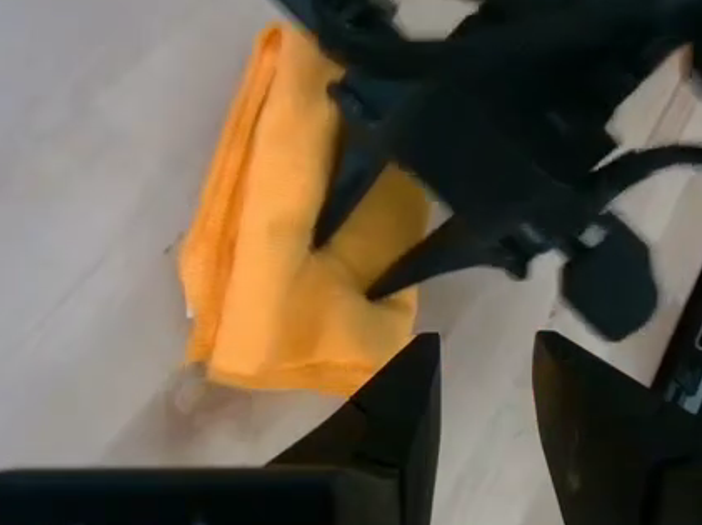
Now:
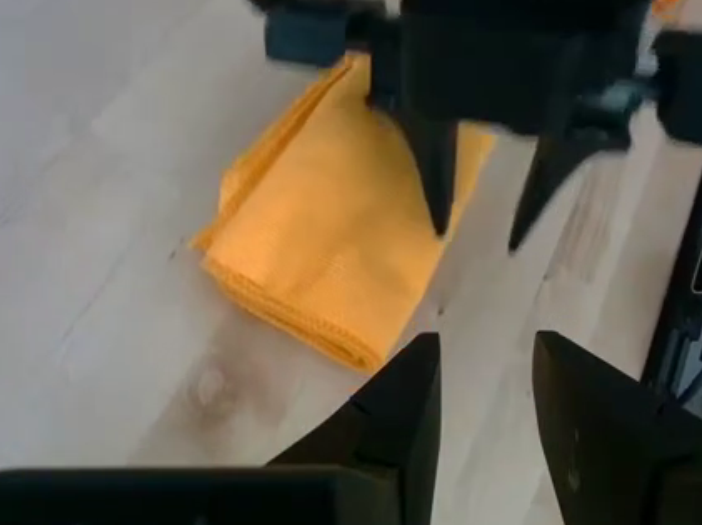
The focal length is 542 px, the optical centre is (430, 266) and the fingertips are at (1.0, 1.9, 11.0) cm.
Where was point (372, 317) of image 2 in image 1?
[361, 342]
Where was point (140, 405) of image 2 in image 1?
[112, 411]
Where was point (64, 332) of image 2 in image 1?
[38, 324]
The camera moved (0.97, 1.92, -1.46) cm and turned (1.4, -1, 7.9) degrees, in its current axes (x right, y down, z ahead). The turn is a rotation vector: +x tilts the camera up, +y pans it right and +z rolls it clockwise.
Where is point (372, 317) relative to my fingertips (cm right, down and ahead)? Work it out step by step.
Same point in image 1: (361, 342)
Lens distortion: small
With the camera's turn undone = (361, 342) rotated by (-1.4, 1, -7.9) degrees = (382, 363)
Shift in y = 363 − 317 = 46 px
Pixels from centre = 363 − 266 = 97 px
Depth = (focal length × move down − pixels from centre × move ahead) / shift = (542 × 1.92 − 97 × (-1.46)) / 46 = (1040.64 − (-141.62)) / 46 = 1182.26 / 46 = 25.7 cm
Right of the camera = (x − centre x) × depth / focal length = (372 − 430) × 25.7 / 542 = -2.8 cm
Down from the camera = (y − centre y) × depth / focal length = (317 − 266) × 25.7 / 542 = 2.4 cm
Offset = (right, down, depth) − fingertips = (-2.8, 2.4, 25.7) − (1.0, 1.9, 11.0) = (-3.8, 0.5, 14.7) cm
Is that point where the fingertips would close? no
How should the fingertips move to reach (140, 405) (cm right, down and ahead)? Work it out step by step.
Same point in image 1: (112, 411)
Lens distortion: small
With the camera's turn undone = (112, 411) rotated by (-1.4, 1, -7.9) degrees = (146, 466)
Shift in y = 466 − 405 = 61 px
Pixels from centre = 466 − 266 = 200 px
Depth = (focal length × move down − pixels from centre × move ahead) / shift = (542 × 1.92 − 200 × (-1.46)) / 61 = (1040.64 − (-292)) / 61 = 1332.64 / 61 = 21.8 cm
Right of the camera ≈ -11.8 cm
Down from the camera ≈ 5.7 cm
Offset = (right, down, depth) − fingertips = (-11.8, 5.7, 21.8) − (1.0, 1.9, 11.0) = (-12.8, 3.8, 10.8) cm
Is that point where the fingertips would close? no
